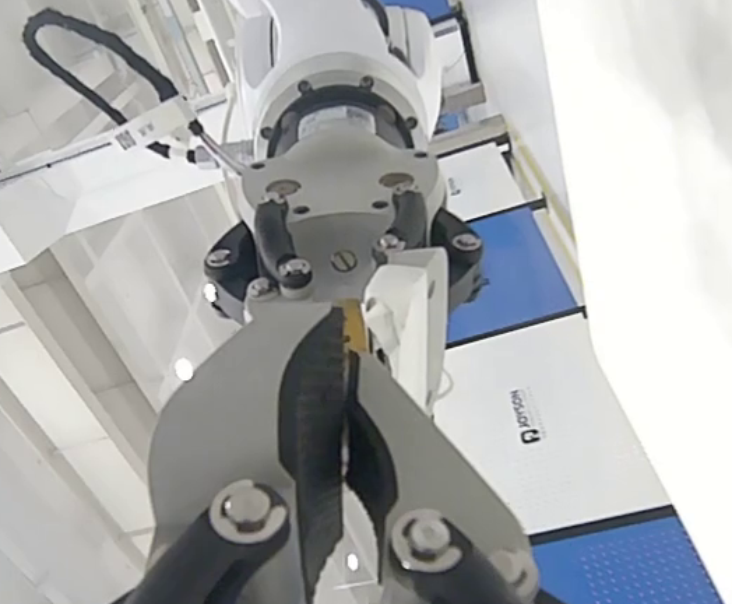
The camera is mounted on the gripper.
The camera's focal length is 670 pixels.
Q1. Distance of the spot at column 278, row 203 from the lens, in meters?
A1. Roughly 0.211 meters.

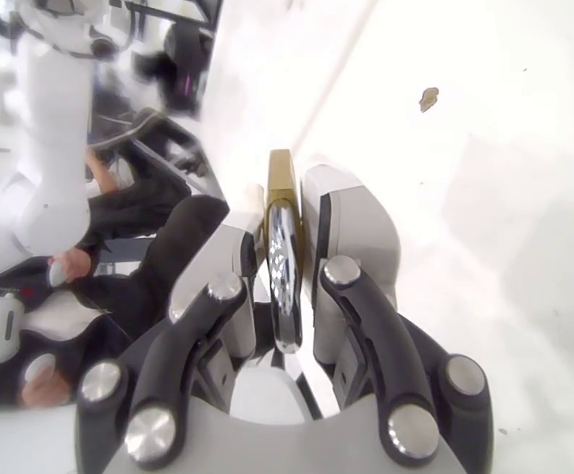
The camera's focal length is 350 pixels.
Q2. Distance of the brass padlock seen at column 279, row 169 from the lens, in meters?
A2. Roughly 0.115 meters.

